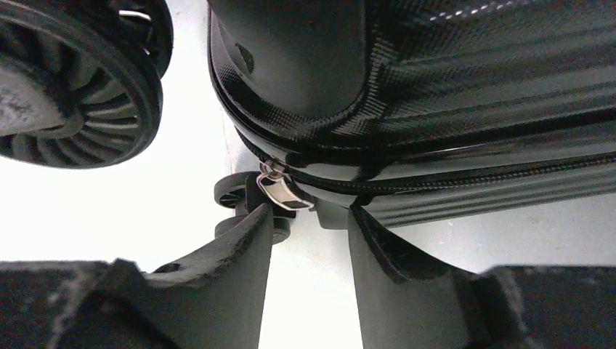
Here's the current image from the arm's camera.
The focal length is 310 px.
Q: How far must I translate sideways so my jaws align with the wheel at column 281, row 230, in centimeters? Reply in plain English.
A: For the wheel at column 281, row 230: 2.0 cm to the left.
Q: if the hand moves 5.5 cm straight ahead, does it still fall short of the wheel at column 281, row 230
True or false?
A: false
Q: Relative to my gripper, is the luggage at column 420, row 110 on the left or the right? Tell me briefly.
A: right
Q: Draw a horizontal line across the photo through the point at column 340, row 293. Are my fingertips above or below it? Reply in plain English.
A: The fingertips appear above the point at column 340, row 293 in the photo.
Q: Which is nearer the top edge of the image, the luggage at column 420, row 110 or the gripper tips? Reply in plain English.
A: The luggage at column 420, row 110 is closer to the top edge than the gripper tips.
